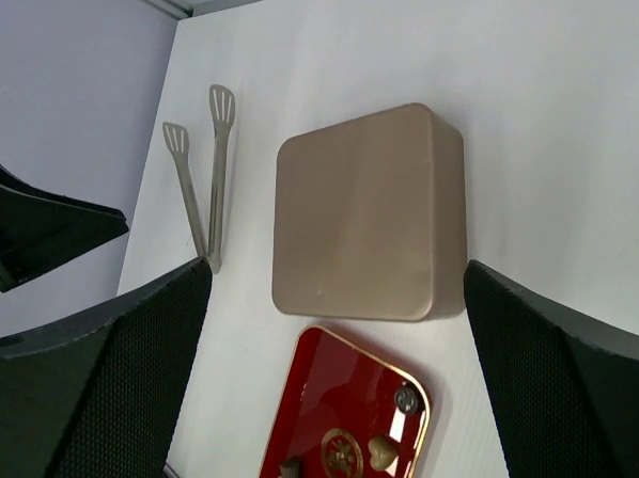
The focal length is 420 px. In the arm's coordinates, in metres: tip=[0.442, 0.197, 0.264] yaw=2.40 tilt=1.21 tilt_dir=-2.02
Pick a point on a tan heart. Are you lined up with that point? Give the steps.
Tan heart: at (383, 453)
Spot straight below the gripper: (525, 299)
Error right in the image ≈ -0.136 m
Error up in the image ≈ -0.137 m
Image right, in the arm's axes = (cos(yaw), sin(yaw)) = (cos(2.40), sin(2.40)) = (-0.737, 0.675)
Image up, in the arm's axes = (-sin(yaw), cos(yaw)) = (-0.675, -0.737)
Move = error right · image right + error up · image up = -0.136 · (-0.737, 0.675) + (-0.137) · (-0.675, -0.737) = (0.193, 0.009) m
New position = tip + move = (0.442, 0.197) + (0.193, 0.009) = (0.635, 0.206) m
Distance to move = √(0.193² + 0.009²) = 0.193 m
Lined up (within 0.02 m)? 0.193 ≥ 0.02, so no
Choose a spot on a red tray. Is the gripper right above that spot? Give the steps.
Red tray: at (338, 403)
Spot straight below the gripper: (525, 299)
Error right in the image ≈ -0.196 m
Error up in the image ≈ -0.103 m
Image right, in the arm's axes = (cos(yaw), sin(yaw)) = (cos(2.40), sin(2.40)) = (-0.737, 0.675)
Image up, in the arm's axes = (-sin(yaw), cos(yaw)) = (-0.675, -0.737)
Move = error right · image right + error up · image up = -0.196 · (-0.737, 0.675) + (-0.103) · (-0.675, -0.737) = (0.214, -0.056) m
New position = tip + move = (0.442, 0.197) + (0.214, -0.056) = (0.656, 0.141) m
Distance to move = √(0.214² + (-0.056)²) = 0.221 m
Lined up (within 0.02 m)? 0.221 ≥ 0.02, so no
